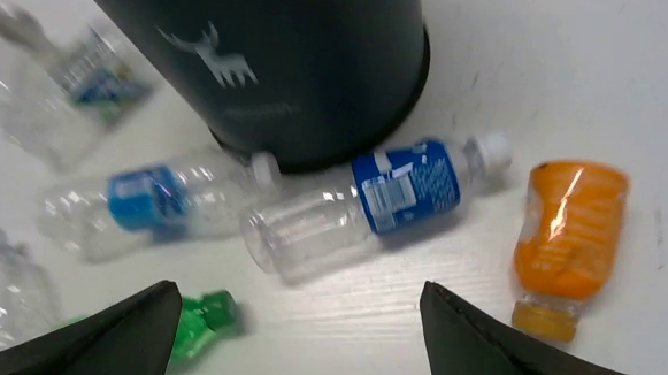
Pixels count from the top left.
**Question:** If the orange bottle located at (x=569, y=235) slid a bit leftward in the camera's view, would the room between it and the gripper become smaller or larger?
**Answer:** smaller

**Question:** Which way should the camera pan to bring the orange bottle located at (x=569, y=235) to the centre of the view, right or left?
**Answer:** right

